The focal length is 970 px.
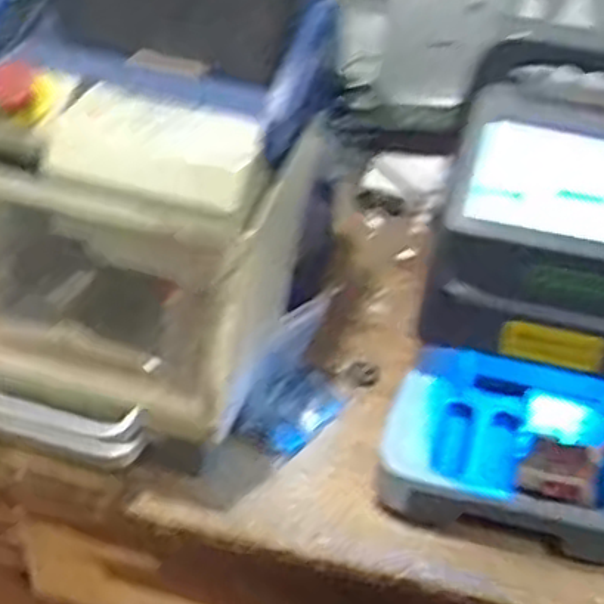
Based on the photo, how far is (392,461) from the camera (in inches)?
28.91

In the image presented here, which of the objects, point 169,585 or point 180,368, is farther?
point 169,585

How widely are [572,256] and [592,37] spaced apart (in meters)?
0.517

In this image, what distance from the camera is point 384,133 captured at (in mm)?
1059

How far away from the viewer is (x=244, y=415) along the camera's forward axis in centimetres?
76.8

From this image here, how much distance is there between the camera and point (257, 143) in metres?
0.677

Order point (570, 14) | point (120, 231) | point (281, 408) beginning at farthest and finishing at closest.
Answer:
1. point (570, 14)
2. point (281, 408)
3. point (120, 231)

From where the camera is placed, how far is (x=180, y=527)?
29.09 inches

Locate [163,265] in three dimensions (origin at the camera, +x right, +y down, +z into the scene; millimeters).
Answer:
(-98, -26, 697)

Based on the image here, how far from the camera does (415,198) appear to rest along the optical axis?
102.5cm

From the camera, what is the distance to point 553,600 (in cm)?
70.0

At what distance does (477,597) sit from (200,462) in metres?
0.236

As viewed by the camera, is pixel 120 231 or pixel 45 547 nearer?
pixel 120 231

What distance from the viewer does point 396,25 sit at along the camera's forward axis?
3.469 ft

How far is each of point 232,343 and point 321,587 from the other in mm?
198

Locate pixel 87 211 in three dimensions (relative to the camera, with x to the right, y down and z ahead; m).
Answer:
(-0.153, -0.064, 0.711)

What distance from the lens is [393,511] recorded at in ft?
2.447

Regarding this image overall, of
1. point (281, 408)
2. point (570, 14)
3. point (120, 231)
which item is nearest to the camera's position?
point (120, 231)

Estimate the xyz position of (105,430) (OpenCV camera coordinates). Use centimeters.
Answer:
(-14.6, 9.6, 73.0)

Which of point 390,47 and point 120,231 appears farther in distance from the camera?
point 390,47

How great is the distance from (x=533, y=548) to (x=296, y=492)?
187 millimetres

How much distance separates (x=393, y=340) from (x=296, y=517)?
23.0cm

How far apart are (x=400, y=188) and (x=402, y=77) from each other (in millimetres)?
171
